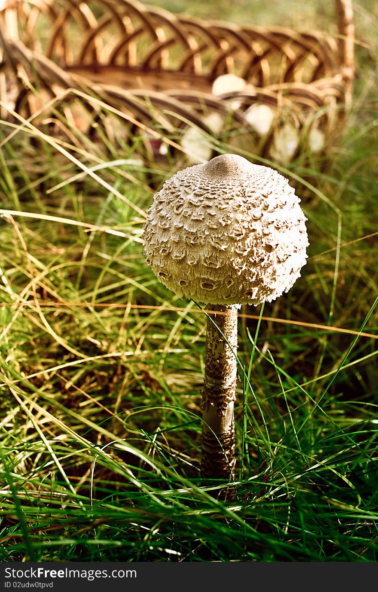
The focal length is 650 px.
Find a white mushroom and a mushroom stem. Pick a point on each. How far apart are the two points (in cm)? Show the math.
White mushroom: at (226, 265), depth ~ 29.8 cm
Mushroom stem: at (220, 393), depth ~ 36.2 cm
Offset across the image ~ 6.8 cm
Depth offset = 36.2 - 29.8 = 6.4 cm
Total distance = sqrt(offset across the image**2 + depth offset**2) = sqrt(6.8**2 + 6.4**2) = 9.3 cm
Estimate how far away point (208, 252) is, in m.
0.297
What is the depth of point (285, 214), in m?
0.309
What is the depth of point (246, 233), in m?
0.297
